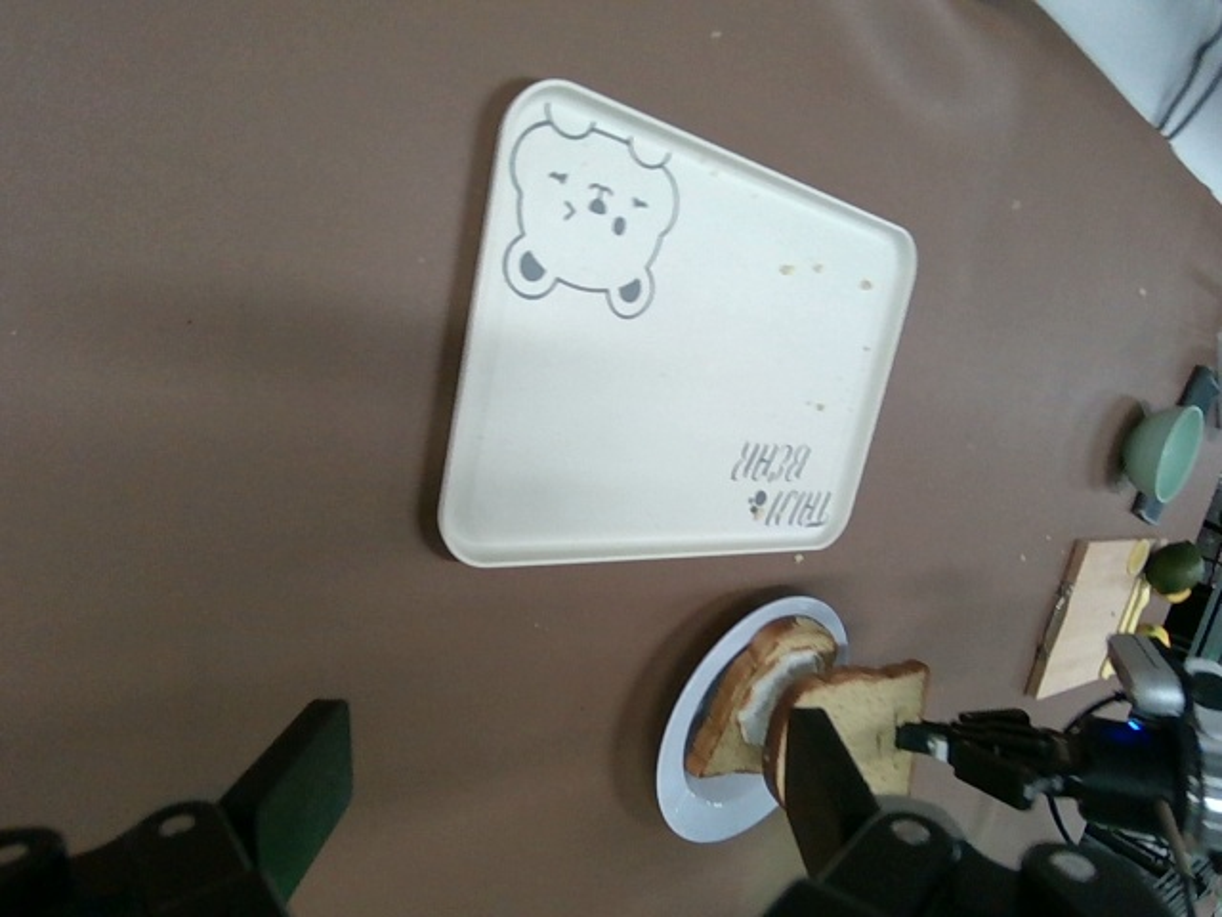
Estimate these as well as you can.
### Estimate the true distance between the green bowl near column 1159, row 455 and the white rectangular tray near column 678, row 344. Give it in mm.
roughly 818 mm

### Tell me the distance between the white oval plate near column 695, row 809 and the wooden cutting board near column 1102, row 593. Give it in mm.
roughly 810 mm

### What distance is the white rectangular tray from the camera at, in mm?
roughly 480 mm

